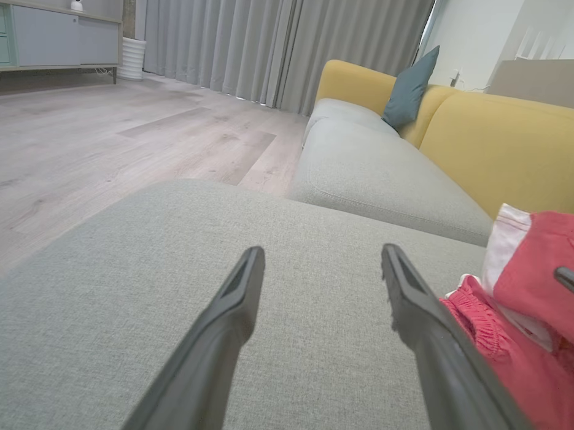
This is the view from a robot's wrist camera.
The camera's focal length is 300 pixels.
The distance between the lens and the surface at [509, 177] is eighty-one centimetres.
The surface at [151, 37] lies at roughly three hundred sixty-one centimetres from the camera.
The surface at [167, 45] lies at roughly three hundred sixty-three centimetres from the camera.
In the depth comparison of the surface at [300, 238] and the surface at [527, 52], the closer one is the surface at [300, 238].
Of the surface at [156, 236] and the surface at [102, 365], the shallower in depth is the surface at [102, 365].
